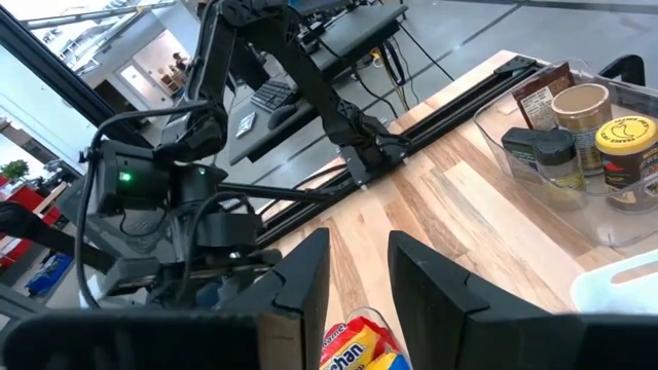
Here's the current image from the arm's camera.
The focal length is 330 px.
[INFO] the tray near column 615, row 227 separation from fingertips: 0.44 meters
